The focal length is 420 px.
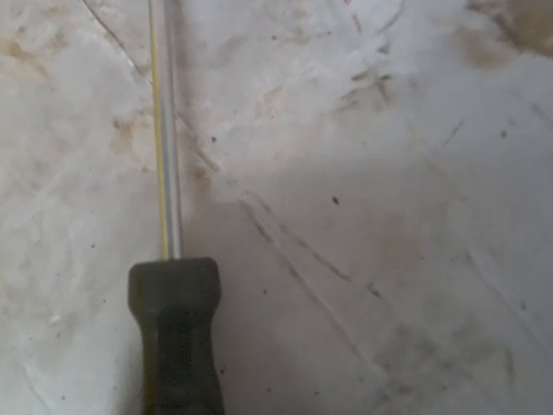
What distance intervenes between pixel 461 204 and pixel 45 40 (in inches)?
4.39

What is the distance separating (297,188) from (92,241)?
5.4cm

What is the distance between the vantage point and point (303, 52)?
105 millimetres

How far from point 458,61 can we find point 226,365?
0.086m

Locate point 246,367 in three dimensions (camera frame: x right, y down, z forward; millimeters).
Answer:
(-8, 36, 101)

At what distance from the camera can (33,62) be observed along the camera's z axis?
10.5cm

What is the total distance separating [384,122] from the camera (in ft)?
0.341

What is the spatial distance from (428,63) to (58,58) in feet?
0.306

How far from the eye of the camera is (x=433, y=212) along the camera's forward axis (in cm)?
10.3

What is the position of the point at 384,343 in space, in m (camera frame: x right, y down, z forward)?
(0.024, 0.029, 0.102)

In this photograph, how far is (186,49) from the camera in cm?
10.5

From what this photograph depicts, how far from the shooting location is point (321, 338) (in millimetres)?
102

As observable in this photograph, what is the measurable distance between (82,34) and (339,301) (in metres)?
0.092

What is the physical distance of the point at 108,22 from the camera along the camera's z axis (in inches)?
4.15

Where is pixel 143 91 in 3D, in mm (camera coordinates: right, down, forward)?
(-35, -28, 105)

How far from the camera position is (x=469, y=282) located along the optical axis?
10.2 cm

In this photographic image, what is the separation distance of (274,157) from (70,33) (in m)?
0.063

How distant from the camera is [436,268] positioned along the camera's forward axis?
102mm
